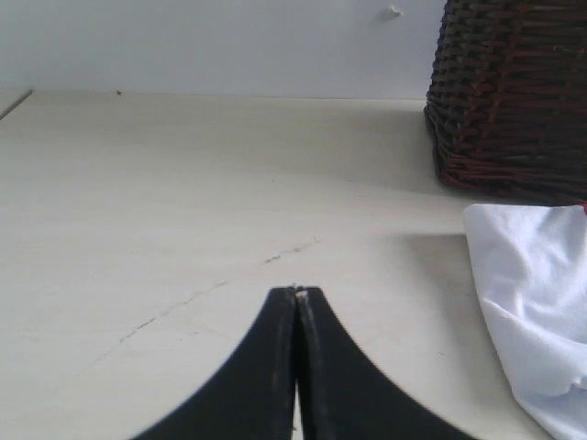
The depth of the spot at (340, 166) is 515 millimeters.
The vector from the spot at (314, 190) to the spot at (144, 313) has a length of 215 millimeters.
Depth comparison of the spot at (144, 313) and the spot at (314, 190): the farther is the spot at (314, 190).
